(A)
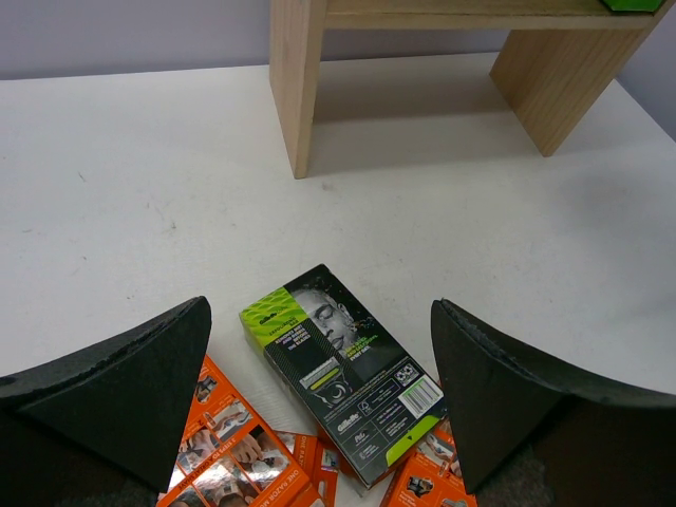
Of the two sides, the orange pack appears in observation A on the left.
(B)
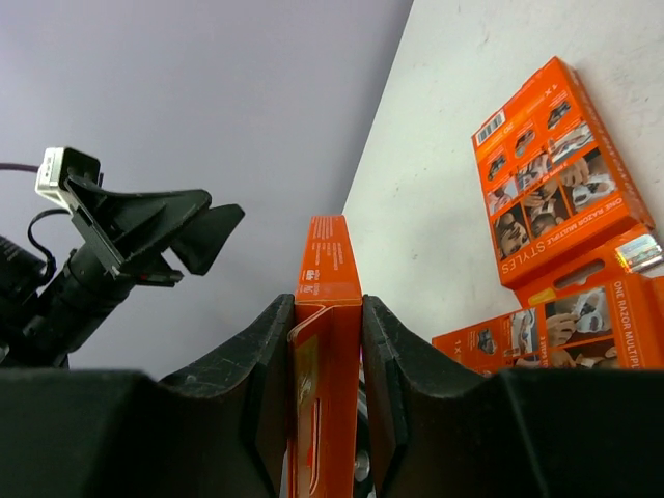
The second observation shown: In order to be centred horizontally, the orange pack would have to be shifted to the left.
